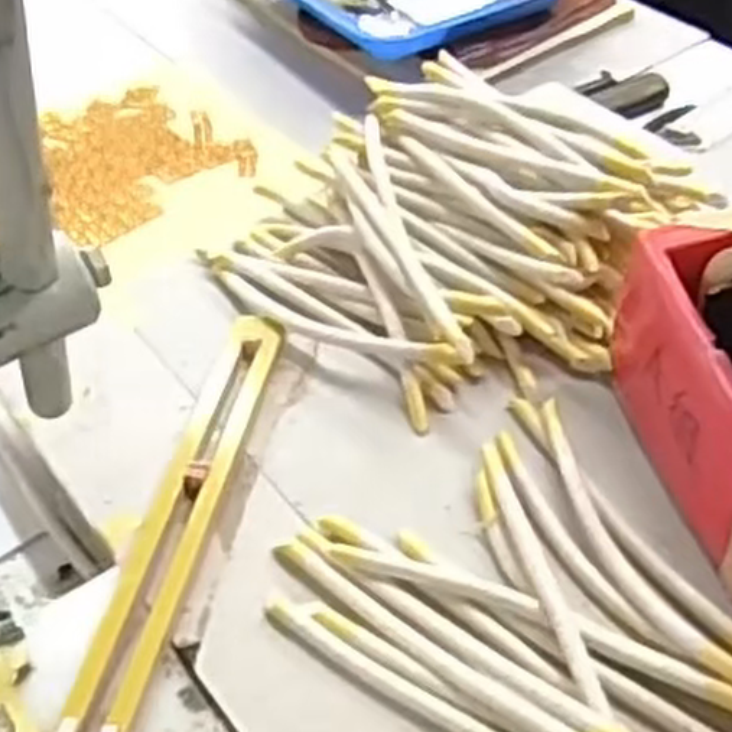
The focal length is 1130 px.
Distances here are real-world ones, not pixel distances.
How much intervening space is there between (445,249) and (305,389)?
10.8cm

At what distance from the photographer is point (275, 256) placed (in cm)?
67.5

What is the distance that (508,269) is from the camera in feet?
2.003

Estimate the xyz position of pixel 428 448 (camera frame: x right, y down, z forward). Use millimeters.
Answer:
(32, 41, 573)

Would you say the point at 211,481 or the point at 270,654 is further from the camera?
the point at 211,481

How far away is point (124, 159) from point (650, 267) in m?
0.483

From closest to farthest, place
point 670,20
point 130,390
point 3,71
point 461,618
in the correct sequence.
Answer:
point 3,71 < point 461,618 < point 130,390 < point 670,20

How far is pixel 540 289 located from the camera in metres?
0.602

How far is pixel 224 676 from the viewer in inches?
19.39

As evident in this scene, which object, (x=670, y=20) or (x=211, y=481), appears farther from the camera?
(x=670, y=20)

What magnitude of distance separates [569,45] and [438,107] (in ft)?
1.010

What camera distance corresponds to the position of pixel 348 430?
0.584m

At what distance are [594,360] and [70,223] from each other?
400mm

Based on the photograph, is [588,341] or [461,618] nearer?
[461,618]

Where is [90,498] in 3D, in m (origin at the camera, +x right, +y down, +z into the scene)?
(-0.137, 0.066, 0.569)

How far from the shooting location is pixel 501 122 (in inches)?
26.15

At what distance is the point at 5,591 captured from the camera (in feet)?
1.838

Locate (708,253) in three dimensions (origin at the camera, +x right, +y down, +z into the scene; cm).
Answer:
(15.6, -5.1, 51.1)

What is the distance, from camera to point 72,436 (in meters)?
0.604

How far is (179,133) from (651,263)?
484 millimetres

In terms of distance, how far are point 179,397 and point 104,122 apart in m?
0.376

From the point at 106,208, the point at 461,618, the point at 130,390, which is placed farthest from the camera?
the point at 106,208

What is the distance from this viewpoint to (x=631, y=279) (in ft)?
1.796
